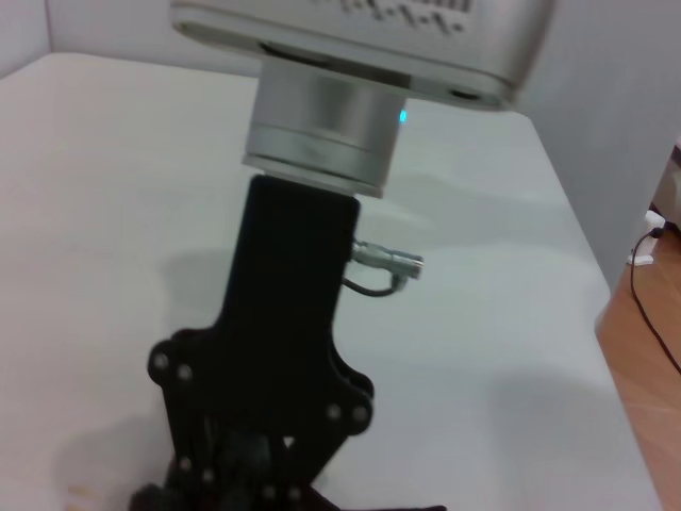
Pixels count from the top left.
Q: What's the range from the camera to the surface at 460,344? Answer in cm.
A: Roughly 41.4 cm
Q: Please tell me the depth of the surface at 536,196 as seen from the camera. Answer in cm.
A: Roughly 62.0 cm
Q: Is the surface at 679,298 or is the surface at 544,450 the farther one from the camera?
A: The surface at 679,298
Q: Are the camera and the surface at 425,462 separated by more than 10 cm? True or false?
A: True
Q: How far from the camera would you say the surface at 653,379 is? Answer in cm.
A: Roughly 167.0 cm
